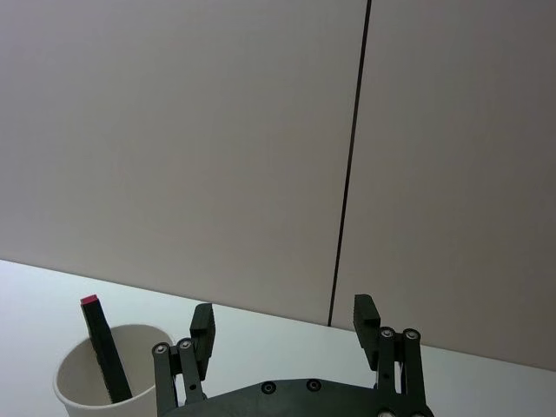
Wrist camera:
nearer of point (111, 177) and the cup @ (95, 378) ... the cup @ (95, 378)
point (437, 162) range from camera ... 440 mm
point (388, 109) or point (473, 314) in front ... point (388, 109)
viewer distance to point (247, 378) ... 454 mm
camera range to point (426, 227) ... 472 mm
Euclidean the cup @ (95, 378)–point (247, 378) ... 197 mm
